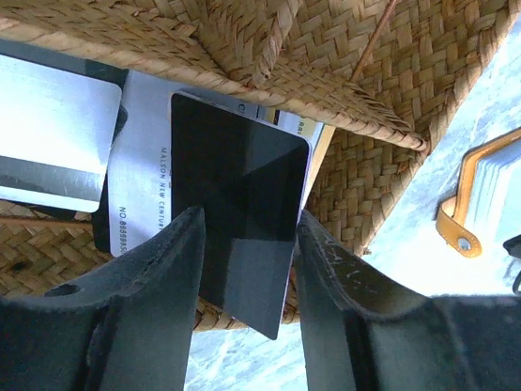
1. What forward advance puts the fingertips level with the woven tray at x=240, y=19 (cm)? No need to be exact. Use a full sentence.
Only counting the approach direction, the woven tray at x=240, y=19 is forward of the fingertip plane by 3 cm.
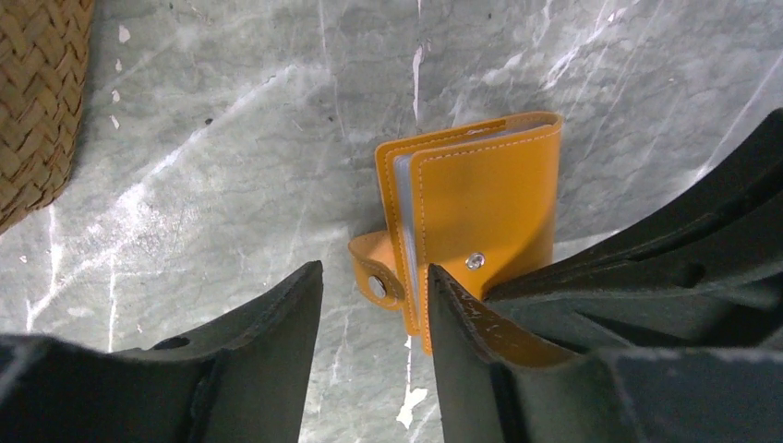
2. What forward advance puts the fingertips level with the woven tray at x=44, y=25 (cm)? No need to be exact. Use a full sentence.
Only counting the approach direction, the woven tray at x=44, y=25 is forward of the fingertip plane by 2 cm.
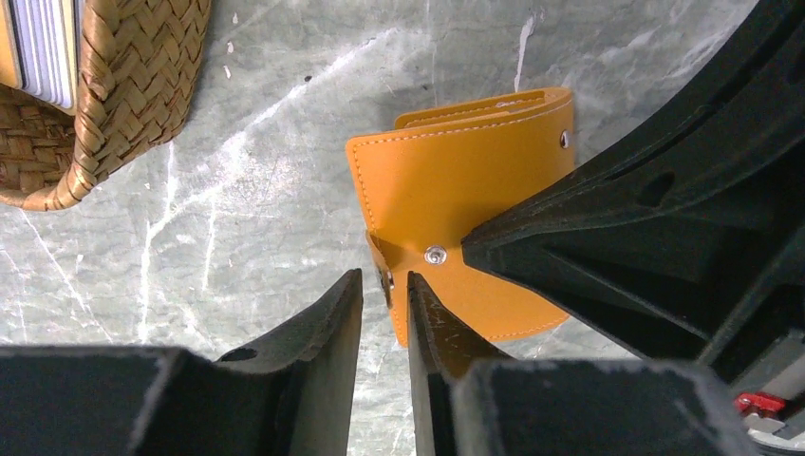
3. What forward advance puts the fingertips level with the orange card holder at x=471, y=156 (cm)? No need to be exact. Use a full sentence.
Only counting the approach direction, the orange card holder at x=471, y=156 is forward of the fingertip plane by 3 cm.
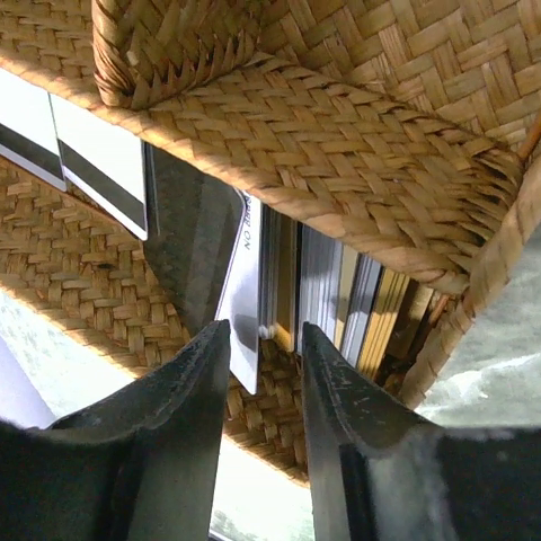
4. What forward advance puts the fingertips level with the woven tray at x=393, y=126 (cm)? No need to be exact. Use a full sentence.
Only counting the approach direction, the woven tray at x=393, y=126 is forward of the fingertip plane by 3 cm.
